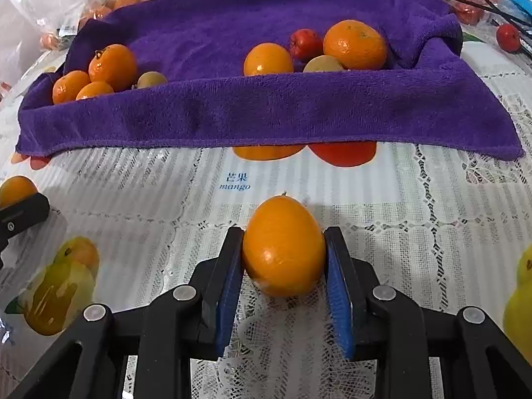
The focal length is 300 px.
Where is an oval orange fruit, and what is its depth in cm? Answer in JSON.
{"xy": [283, 253], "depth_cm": 9.8}
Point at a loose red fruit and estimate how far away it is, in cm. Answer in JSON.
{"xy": [508, 37], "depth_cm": 20.5}
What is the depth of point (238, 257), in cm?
10.1
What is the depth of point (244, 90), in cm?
15.1
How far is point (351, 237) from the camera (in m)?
0.127
